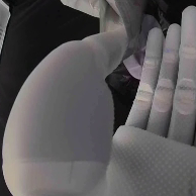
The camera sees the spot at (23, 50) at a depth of 1.074 m.
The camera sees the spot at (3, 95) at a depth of 1.123 m.
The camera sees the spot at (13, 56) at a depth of 1.147 m.
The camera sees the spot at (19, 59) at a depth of 1.082 m.
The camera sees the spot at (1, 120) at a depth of 1.078 m.
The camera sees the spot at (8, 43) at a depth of 1.252 m.
